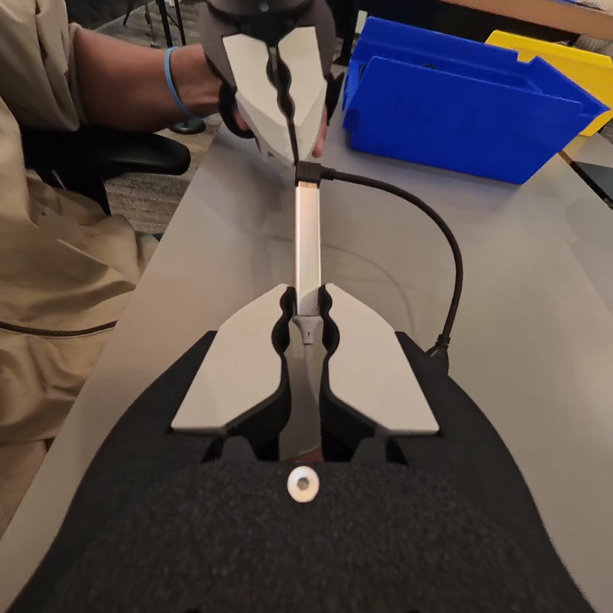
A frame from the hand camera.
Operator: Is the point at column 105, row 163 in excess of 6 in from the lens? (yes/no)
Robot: Yes
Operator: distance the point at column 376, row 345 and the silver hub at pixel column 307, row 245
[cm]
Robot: Just about 8.2 cm.
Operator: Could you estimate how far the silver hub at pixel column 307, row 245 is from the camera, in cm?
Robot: Estimated at 15.0 cm.
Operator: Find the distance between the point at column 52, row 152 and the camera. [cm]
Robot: It's 32.6 cm away.
